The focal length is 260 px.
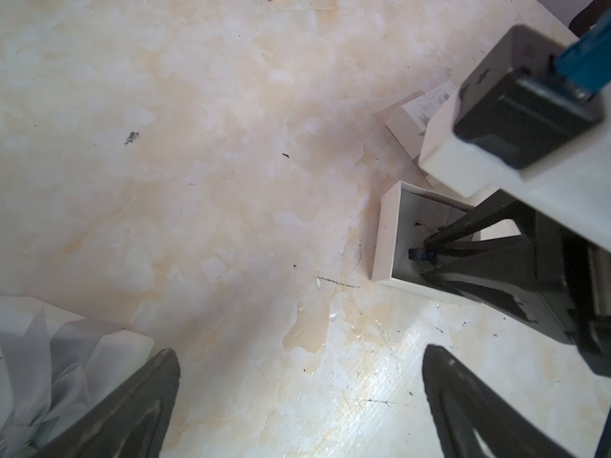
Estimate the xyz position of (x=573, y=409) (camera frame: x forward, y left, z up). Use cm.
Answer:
(21.8, -21.5, -13.6)

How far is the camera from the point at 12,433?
110 mm

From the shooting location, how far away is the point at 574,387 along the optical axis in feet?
0.734

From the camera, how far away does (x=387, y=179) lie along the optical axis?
23.8cm

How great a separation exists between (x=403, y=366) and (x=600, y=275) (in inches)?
4.97

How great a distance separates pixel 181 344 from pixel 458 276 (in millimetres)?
182

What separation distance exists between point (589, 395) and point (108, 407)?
1.107 ft

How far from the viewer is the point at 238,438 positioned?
0.531ft

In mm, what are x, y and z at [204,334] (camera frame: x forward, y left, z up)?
(172, 67, -66)

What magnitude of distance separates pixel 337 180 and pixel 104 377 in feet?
0.636

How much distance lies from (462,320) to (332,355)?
0.114 m

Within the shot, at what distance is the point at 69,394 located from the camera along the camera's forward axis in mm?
116

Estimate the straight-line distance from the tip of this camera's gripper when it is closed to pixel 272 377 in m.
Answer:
0.092

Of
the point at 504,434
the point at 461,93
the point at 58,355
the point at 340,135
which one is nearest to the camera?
the point at 504,434

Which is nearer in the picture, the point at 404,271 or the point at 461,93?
the point at 461,93

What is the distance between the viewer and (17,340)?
11.9cm

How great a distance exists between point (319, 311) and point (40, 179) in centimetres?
21.5

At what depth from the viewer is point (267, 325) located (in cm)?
18.2

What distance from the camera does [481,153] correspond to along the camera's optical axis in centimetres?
9.4

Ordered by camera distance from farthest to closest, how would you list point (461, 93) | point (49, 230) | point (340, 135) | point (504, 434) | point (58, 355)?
point (340, 135), point (49, 230), point (58, 355), point (461, 93), point (504, 434)

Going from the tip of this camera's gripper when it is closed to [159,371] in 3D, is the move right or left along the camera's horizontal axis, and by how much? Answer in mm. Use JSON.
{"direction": "left", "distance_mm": 45}

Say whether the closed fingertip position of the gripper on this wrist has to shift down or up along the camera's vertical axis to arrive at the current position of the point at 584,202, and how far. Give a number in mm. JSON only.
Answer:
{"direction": "up", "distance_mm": 55}

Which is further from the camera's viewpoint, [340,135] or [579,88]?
[340,135]

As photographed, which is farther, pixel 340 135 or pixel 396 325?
pixel 340 135

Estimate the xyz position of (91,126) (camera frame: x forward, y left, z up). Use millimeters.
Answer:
(189, 164, 74)

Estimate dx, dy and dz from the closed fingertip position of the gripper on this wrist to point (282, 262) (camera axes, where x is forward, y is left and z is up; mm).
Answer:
(99, 15, 23)

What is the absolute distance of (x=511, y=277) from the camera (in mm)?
131
